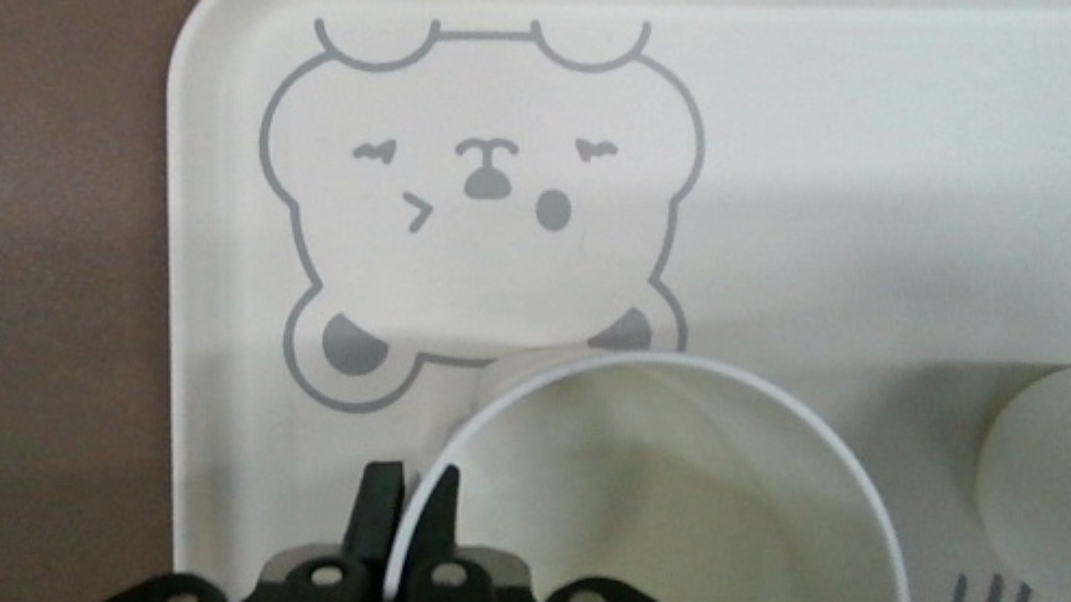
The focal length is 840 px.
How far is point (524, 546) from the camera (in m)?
0.198
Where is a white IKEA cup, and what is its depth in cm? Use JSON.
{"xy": [667, 475], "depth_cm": 19.3}
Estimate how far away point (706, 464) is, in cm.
18.7
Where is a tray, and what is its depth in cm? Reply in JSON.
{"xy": [851, 178], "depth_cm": 20.3}
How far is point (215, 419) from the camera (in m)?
0.190
